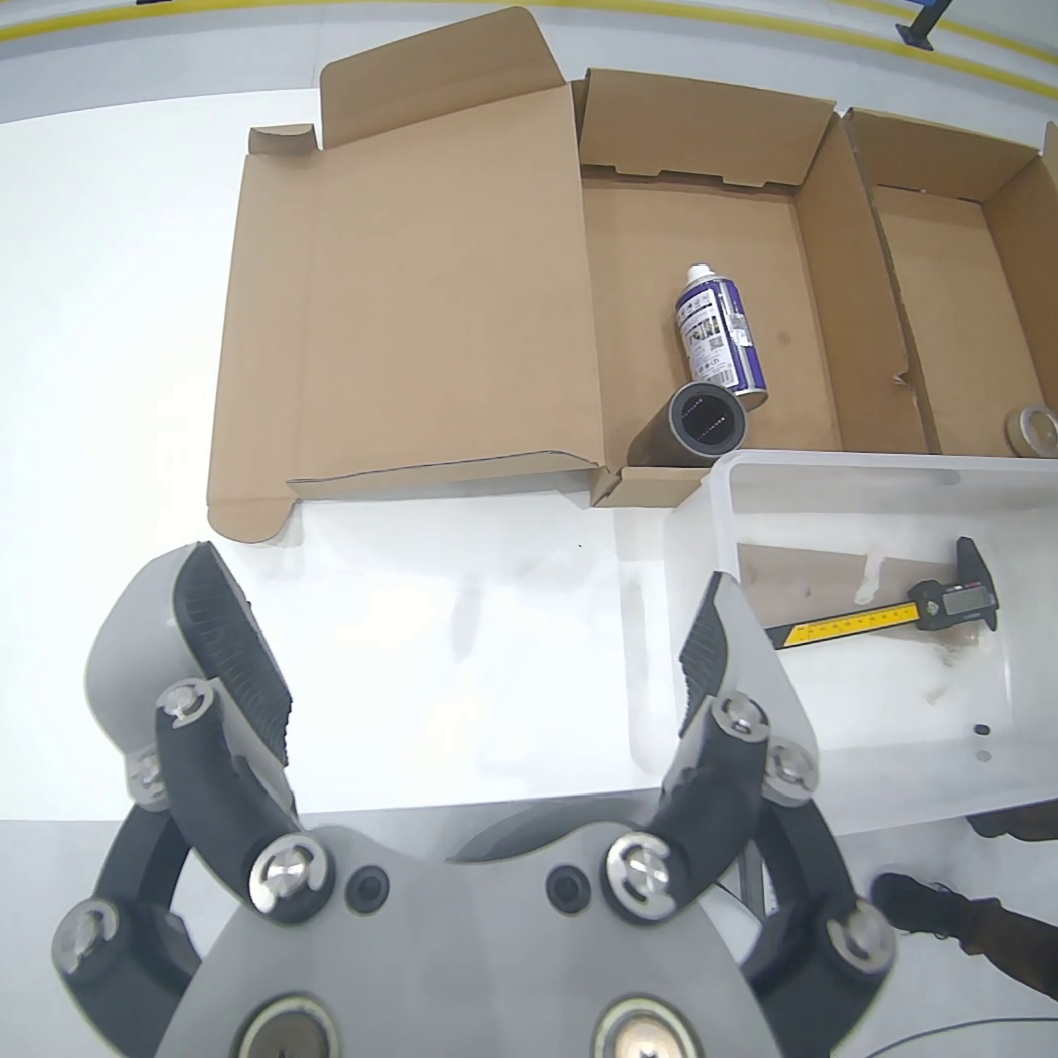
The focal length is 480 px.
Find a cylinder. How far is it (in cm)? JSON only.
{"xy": [697, 424], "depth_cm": 30.7}
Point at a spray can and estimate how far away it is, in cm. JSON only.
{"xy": [719, 347], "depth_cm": 32.8}
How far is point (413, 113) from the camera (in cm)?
36.5
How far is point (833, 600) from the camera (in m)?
0.339
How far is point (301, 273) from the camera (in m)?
0.364
